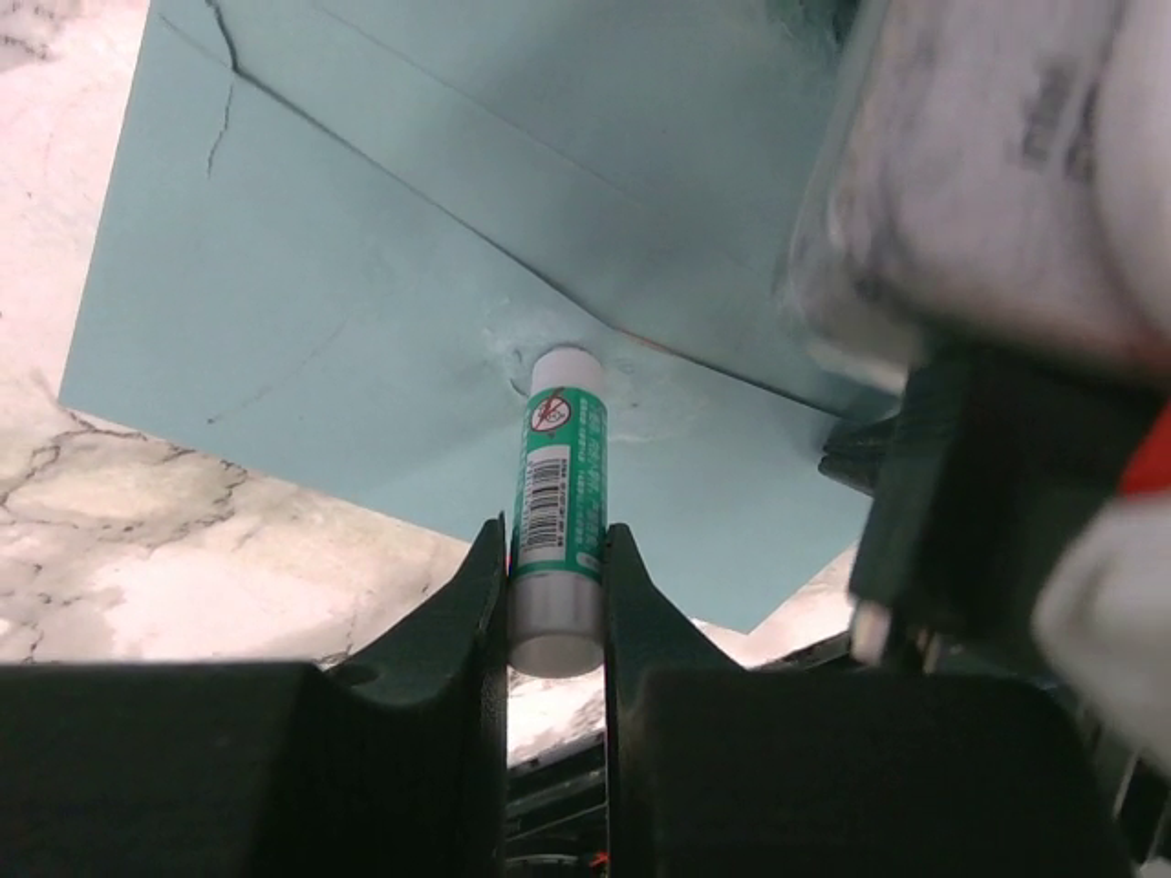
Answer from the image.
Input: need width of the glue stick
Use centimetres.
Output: 1.8 cm.
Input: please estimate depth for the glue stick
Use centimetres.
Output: 13.7 cm.
